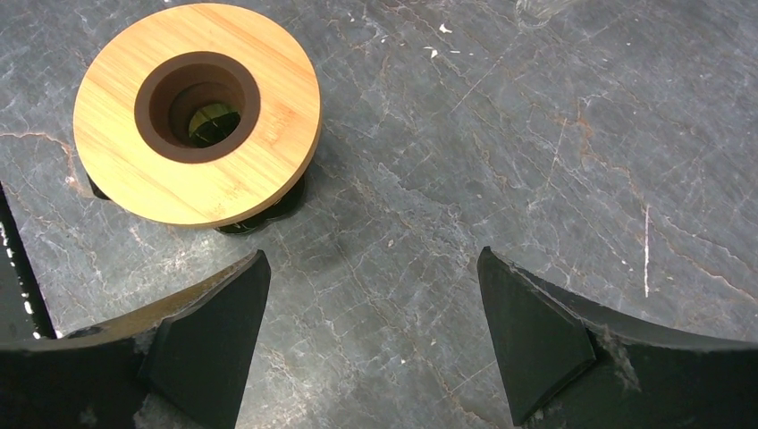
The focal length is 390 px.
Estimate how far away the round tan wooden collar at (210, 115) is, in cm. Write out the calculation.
Actual size: about 11.9 cm
Opposite edges: (74, 110), (319, 119)
Apparent size = sqrt((319 - 74)^2 + (119 - 110)^2) = 245 px
Depth = focal length * actual size / apparent size = 390 * 11.9 / 245 = 18.9 cm
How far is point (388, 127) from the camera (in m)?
0.295
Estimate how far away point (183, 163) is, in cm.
18.3
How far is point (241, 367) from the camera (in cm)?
11.9
